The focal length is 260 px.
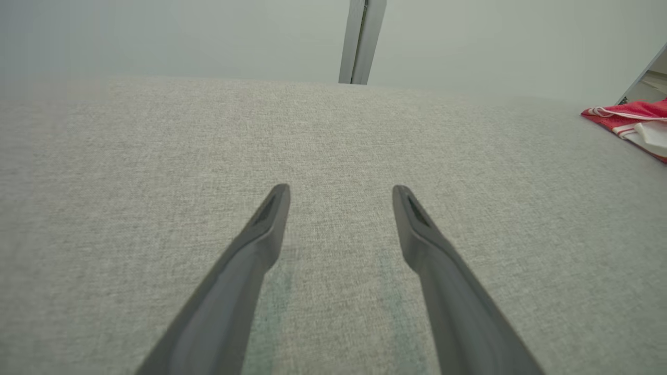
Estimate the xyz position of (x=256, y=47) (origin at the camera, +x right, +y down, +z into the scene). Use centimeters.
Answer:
(-16.3, -28.0, 53.5)

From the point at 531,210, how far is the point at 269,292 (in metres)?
0.18

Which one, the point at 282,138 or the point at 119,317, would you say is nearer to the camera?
the point at 119,317

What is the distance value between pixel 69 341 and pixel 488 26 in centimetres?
82.0

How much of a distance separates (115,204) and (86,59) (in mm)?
571

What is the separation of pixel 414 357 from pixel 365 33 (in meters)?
0.61

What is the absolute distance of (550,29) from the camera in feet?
2.08

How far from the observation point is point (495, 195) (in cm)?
18.1

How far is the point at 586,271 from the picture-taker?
0.476 ft

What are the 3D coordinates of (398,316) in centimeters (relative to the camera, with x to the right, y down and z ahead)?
(3.0, 6.2, 11.3)

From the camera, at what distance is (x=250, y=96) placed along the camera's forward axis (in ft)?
0.81

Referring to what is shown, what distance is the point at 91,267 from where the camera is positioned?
108mm

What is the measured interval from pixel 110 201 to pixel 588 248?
292mm

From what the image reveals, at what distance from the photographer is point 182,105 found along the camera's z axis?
0.714 ft

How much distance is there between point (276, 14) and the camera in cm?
50.2

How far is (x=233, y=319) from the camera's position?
60mm

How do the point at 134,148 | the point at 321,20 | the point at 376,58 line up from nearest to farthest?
1. the point at 134,148
2. the point at 321,20
3. the point at 376,58

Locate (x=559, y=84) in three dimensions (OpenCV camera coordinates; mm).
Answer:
(706, -294, 761)

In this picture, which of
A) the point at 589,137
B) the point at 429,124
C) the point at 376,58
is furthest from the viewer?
the point at 376,58

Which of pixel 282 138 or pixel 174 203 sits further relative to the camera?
pixel 282 138

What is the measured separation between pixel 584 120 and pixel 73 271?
549mm

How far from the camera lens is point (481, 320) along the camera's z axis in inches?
2.19

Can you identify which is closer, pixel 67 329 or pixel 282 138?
pixel 67 329
